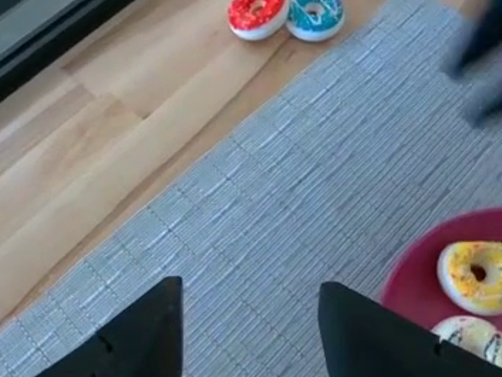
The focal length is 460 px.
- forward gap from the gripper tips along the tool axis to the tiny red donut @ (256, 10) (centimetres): 30.0
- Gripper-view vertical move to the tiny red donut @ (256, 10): up
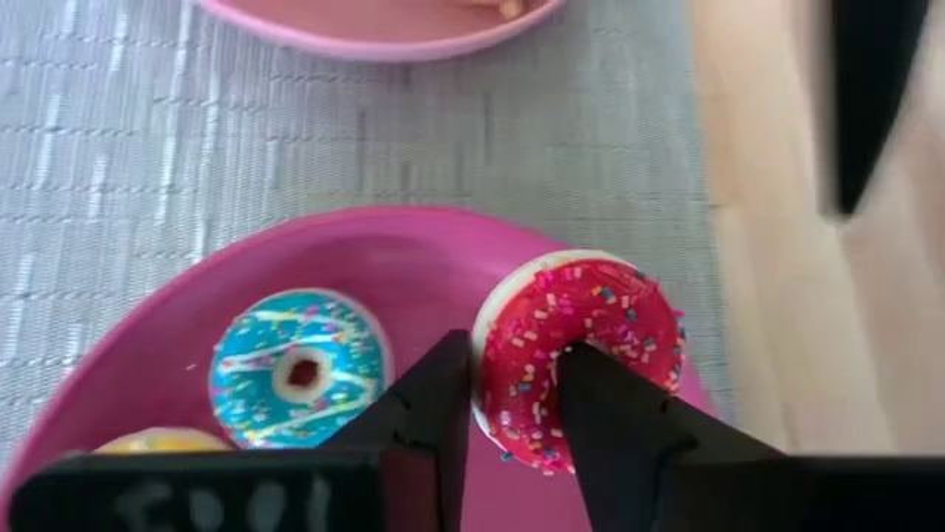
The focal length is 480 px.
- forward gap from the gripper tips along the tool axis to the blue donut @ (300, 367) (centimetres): 2.4
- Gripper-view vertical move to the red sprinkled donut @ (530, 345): up
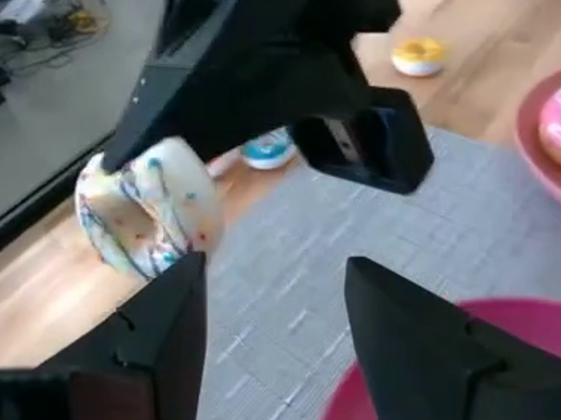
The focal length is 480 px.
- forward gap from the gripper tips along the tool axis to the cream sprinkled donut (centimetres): 3.2
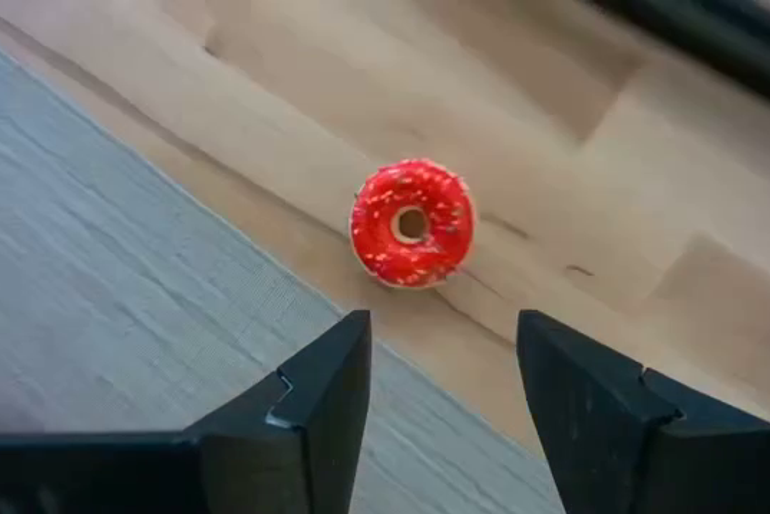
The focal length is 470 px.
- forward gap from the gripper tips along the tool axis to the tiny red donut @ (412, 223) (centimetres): 7.0
